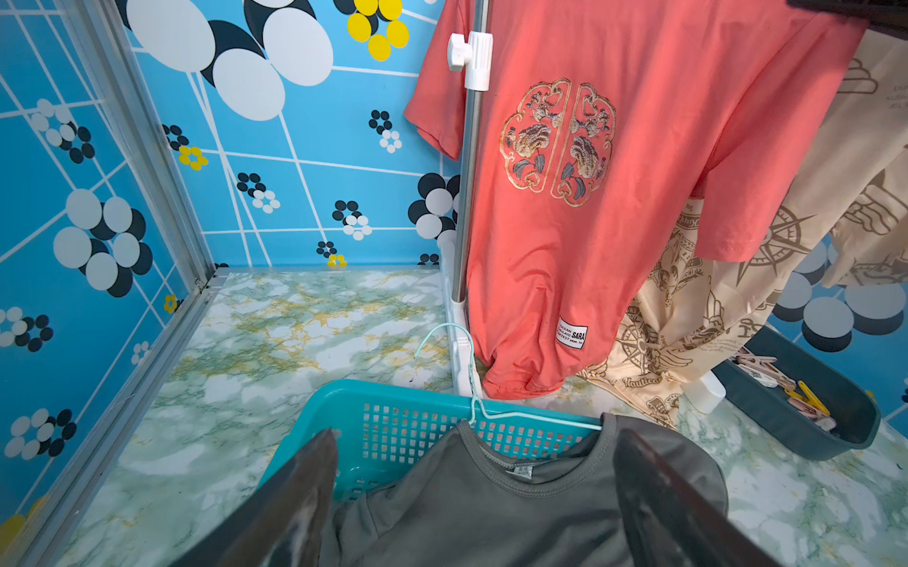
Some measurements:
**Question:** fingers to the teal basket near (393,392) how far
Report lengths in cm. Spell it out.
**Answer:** Twenty-seven centimetres.

